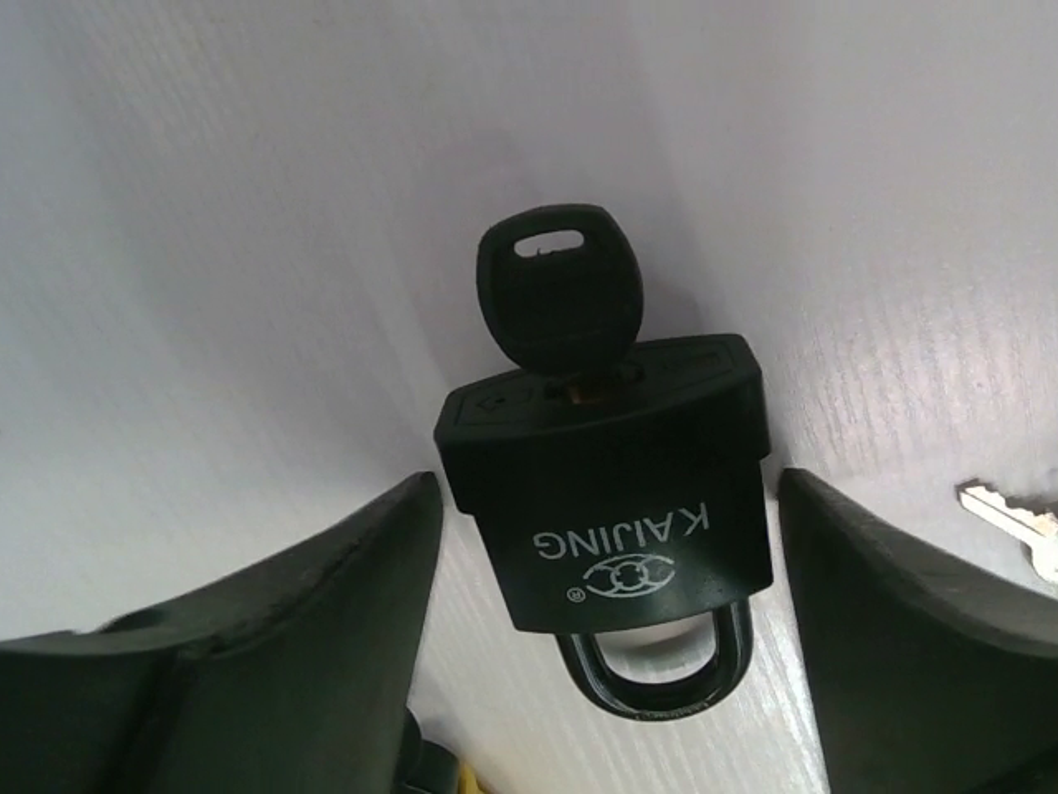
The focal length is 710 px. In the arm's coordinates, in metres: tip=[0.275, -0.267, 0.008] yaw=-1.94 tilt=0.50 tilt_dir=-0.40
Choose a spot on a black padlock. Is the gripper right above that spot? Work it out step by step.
Black padlock: at (604, 445)
Where the gripper would land: (609, 483)
Offset right in the image ≈ -0.001 m
Offset up in the image ≈ 0.022 m
Image right, in the arm's axes = (cos(yaw), sin(yaw)) = (cos(-1.94), sin(-1.94)) = (-0.361, -0.933)
Image up, in the arm's axes = (-sin(yaw), cos(yaw)) = (0.933, -0.361)
Move = offset right · image right + offset up · image up = -0.001 · (-0.361, -0.933) + 0.022 · (0.933, -0.361) = (0.021, -0.007) m
Target = tip + move = (0.275, -0.267) + (0.021, -0.007) = (0.296, -0.274) m
Length of the move = √(0.021² + (-0.007)²) = 0.022 m
Lined up (within 0.02 m)? 0.022 ≥ 0.02, so no
